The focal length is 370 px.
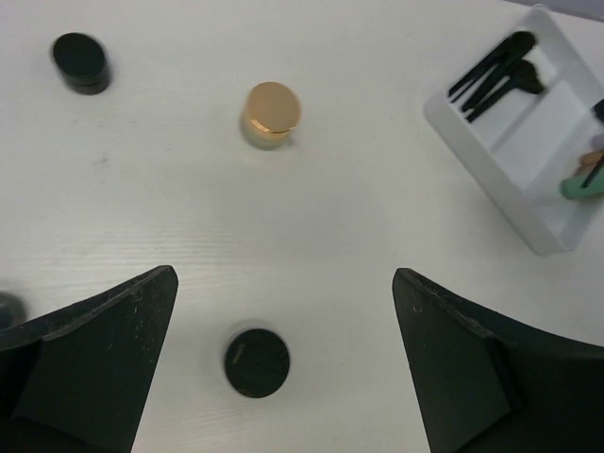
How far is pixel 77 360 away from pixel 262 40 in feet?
1.393

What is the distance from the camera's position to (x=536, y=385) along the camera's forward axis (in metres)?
0.061

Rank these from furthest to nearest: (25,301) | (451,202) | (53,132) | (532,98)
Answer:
(532,98) > (451,202) > (53,132) > (25,301)

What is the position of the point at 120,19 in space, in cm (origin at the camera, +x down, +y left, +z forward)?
(-22.1, 18.4, 37.8)

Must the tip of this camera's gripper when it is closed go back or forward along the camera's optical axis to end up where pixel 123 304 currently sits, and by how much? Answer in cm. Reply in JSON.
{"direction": "back", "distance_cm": 4.4}

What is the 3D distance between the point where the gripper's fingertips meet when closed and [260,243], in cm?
23.6

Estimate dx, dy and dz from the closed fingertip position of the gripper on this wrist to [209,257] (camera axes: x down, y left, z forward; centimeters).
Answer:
(0.8, 8.2, 21.5)

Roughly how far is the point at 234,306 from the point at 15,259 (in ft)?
0.637

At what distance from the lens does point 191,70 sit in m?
0.392

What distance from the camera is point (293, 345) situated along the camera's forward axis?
0.375 m

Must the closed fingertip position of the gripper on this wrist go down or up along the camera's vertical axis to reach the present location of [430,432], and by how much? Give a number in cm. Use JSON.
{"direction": "down", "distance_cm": 4.3}

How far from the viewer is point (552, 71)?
0.567m

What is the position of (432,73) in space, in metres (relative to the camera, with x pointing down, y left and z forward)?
(-0.217, -0.183, 0.498)

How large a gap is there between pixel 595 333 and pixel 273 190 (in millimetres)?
491

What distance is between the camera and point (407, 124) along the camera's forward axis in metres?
0.470

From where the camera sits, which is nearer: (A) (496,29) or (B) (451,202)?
(B) (451,202)

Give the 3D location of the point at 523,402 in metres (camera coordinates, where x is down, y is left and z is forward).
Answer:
(0.030, -0.040, 0.064)

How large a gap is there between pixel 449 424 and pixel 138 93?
0.391m

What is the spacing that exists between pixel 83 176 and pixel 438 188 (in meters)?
0.399

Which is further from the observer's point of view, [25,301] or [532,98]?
[532,98]

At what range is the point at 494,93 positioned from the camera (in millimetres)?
512

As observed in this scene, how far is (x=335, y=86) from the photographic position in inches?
17.54

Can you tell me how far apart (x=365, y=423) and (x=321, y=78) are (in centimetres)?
39.1

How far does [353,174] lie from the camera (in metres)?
0.432

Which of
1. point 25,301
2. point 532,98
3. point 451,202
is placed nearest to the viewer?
point 25,301

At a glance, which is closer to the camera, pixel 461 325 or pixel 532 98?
pixel 461 325

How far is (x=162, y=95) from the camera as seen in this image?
0.378 meters
